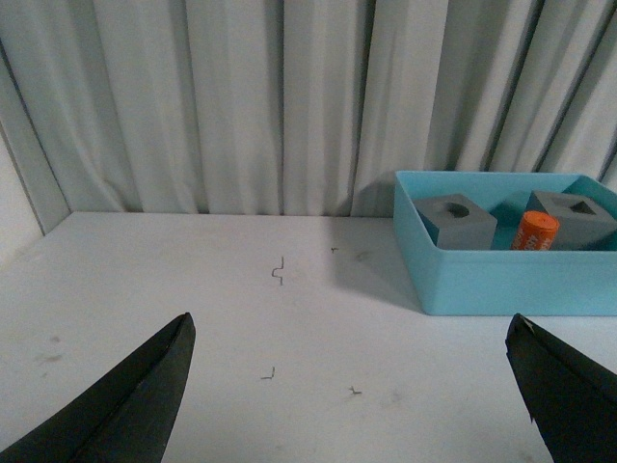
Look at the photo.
(1) For alignment with the cube @ column 457, row 224, would you move the gripper left or right?
Solution: Right.
(2) Identify whether the light blue box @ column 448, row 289 is left or right of the gripper in the image.
Solution: Right.
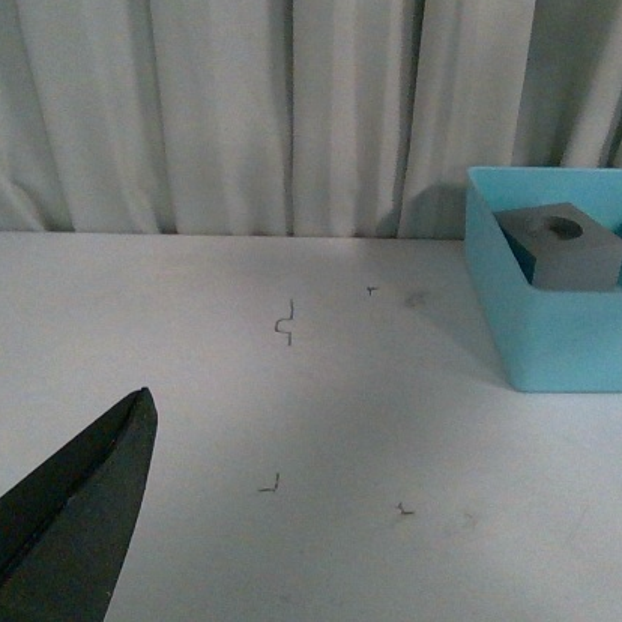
(3) For alignment with the cube @ column 562, row 247, would you move the gripper left or right?
Solution: Right.
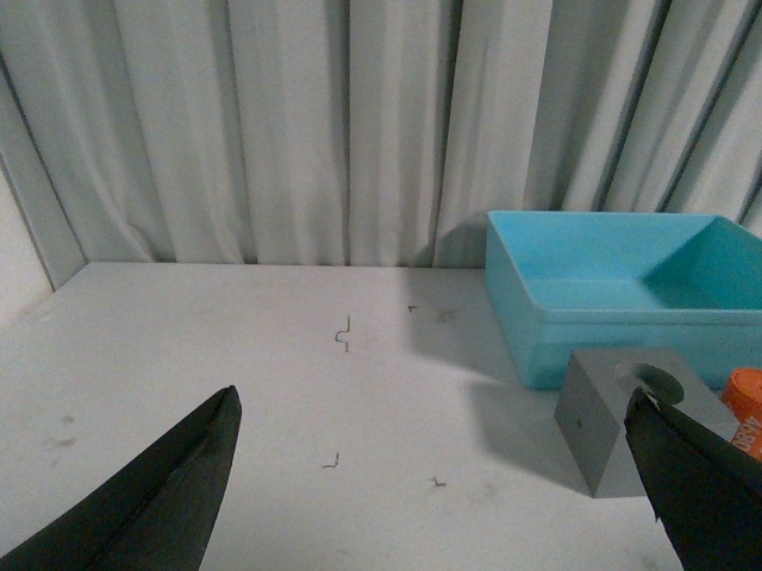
(4) For alignment with the orange cylinder, would you move the gripper left or right?
Solution: Right.
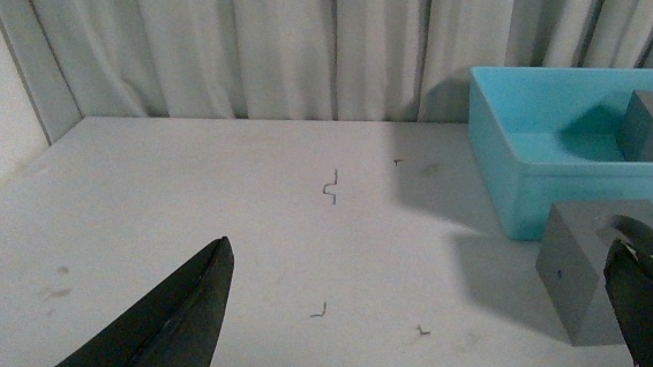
(5) For alignment with the cube @ column 582, row 231, would you move the gripper left or right?
Solution: Right.
